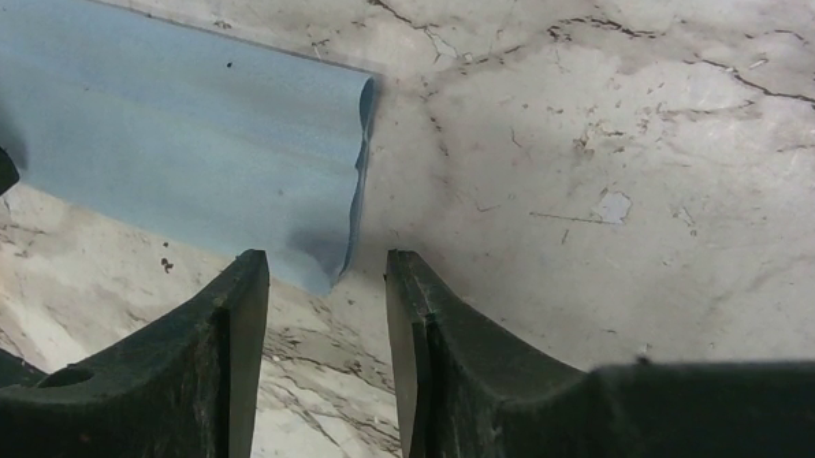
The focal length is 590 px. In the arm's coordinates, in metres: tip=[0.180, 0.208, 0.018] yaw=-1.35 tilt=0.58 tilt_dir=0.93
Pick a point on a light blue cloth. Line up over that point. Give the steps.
Light blue cloth: pixel (179, 127)
Spot straight below the gripper: (342, 246)
Gap right in the picture ≈ -0.047 m
Gap up in the picture ≈ 0.027 m
Picture right, in the arm's axes = (cos(yaw), sin(yaw)) = (cos(-1.35), sin(-1.35)) = (0.219, -0.976)
Picture up, in the arm's axes = (-sin(yaw), cos(yaw)) = (0.976, 0.219)
Move = gap right × picture right + gap up × picture up = -0.047 × (0.219, -0.976) + 0.027 × (0.976, 0.219) = (0.016, 0.052) m
Goal = tip + move = (0.180, 0.208) + (0.016, 0.052) = (0.196, 0.260) m
Length of the move = √(0.016² + 0.052²) = 0.054 m
Lined up before moving (within 0.02 m)? 0.054 ≥ 0.02, so no
